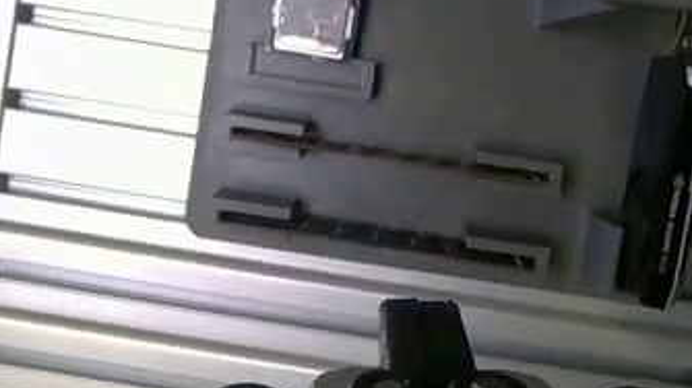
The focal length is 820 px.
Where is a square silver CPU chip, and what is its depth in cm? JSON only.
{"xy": [312, 23], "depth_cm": 35.1}
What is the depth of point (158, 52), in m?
0.372
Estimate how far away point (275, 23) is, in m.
0.352
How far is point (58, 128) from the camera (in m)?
0.374
